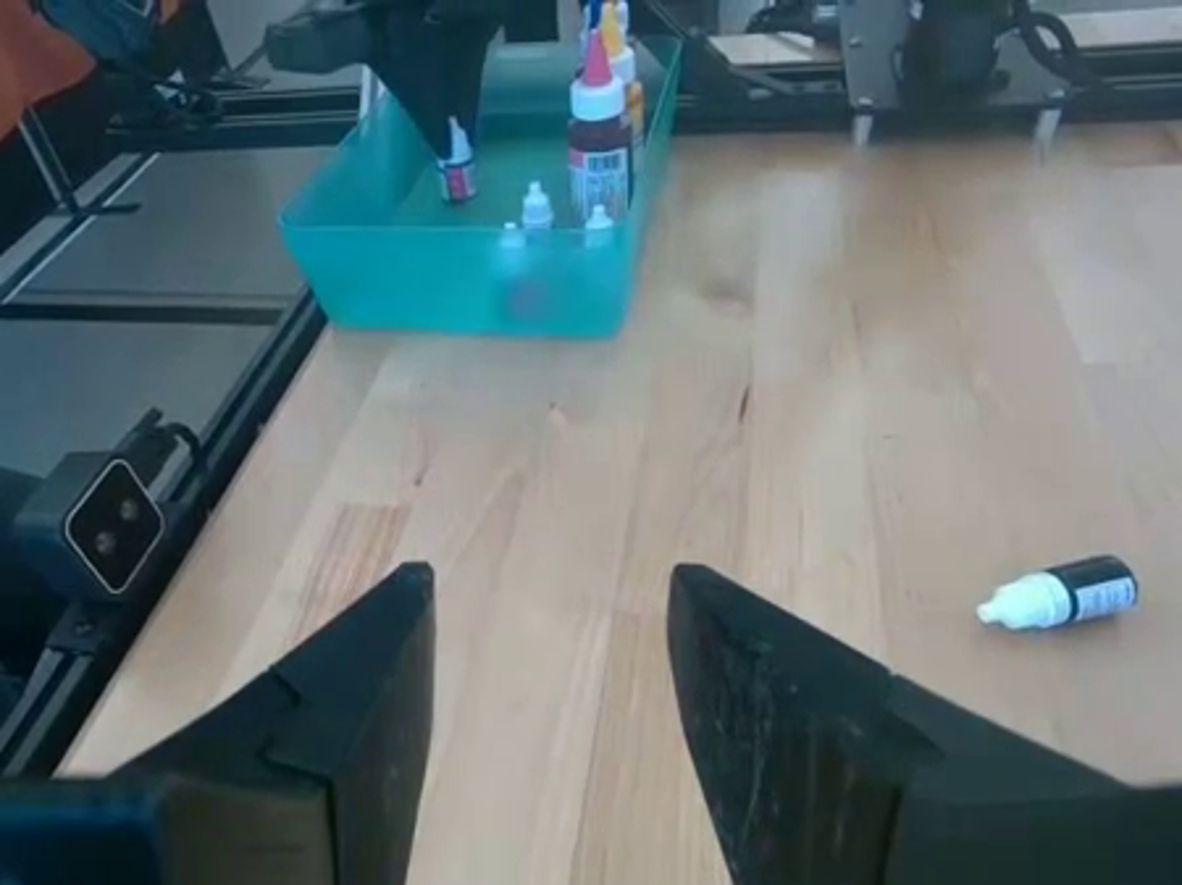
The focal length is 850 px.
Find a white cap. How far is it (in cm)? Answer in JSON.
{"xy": [539, 208], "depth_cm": 46.3}
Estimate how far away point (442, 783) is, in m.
0.279
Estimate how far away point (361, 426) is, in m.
0.417
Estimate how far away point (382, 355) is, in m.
0.459
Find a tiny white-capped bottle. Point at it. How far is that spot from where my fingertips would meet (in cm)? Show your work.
Where the fingertips would meet: pixel (560, 610), depth ≈ 10.9 cm
Tiny white-capped bottle: pixel (1075, 592), depth ≈ 27.9 cm
Forward = object depth − fingertip depth = 27.9 − 10.9 = 17.0 cm
Right of the fingertips ≈ 18.8 cm
Down from the fingertips ≈ 2.3 cm
Distance = √(forward² + right² + down²) = √(17.0² + 18.8² + 2.3²) = 25.5 cm
